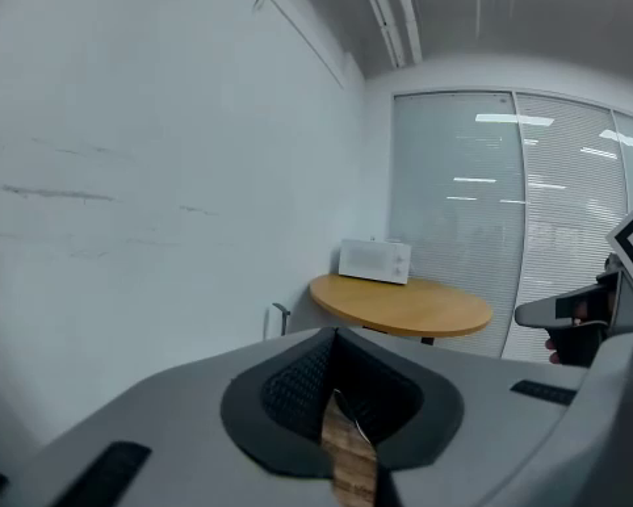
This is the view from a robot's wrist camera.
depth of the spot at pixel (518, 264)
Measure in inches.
Approximately 38 in
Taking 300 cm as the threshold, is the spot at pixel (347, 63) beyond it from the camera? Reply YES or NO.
NO
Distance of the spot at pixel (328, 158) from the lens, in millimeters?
Approximately 1103 mm
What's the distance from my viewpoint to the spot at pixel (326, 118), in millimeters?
Approximately 1029 mm
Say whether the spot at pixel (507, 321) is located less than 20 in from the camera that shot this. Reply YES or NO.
NO
